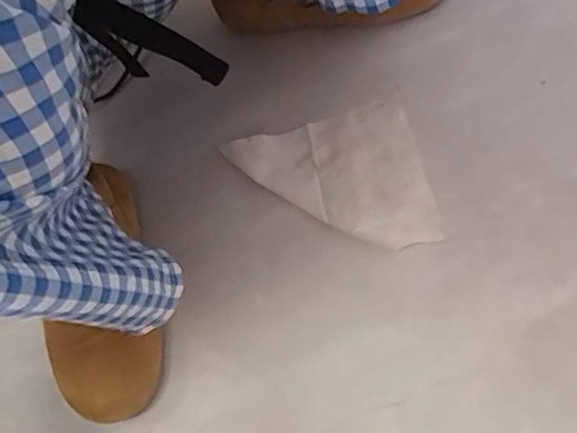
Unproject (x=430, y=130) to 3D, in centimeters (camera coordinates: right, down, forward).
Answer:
(12.0, -7.2, 44.3)

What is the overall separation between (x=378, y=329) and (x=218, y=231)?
17.3 centimetres

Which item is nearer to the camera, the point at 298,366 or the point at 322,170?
the point at 298,366

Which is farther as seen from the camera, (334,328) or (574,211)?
(334,328)

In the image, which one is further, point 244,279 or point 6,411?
point 6,411

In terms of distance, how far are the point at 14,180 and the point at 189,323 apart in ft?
0.92

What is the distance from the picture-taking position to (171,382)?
45.7cm

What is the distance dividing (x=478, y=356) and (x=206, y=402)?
21.5 cm

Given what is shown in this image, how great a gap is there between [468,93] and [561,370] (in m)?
0.23

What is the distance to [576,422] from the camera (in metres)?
0.33

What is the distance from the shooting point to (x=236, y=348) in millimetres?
443

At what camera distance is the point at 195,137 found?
0.54 m

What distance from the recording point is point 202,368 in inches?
17.64

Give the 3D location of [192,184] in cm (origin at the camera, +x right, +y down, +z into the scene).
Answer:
(-9.0, -3.1, 51.9)

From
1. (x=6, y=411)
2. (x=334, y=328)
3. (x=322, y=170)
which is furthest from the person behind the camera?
(x=6, y=411)

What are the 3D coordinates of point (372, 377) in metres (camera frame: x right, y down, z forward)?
(0.062, 0.117, 0.389)

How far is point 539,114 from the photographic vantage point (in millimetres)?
399

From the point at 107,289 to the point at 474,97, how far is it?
31.7cm

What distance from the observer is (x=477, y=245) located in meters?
0.39

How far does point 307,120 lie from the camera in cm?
51.7

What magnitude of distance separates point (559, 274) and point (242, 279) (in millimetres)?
251

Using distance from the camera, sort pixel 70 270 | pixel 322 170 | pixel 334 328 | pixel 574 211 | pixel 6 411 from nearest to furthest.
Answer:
pixel 70 270
pixel 574 211
pixel 334 328
pixel 322 170
pixel 6 411

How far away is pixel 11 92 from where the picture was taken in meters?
0.19
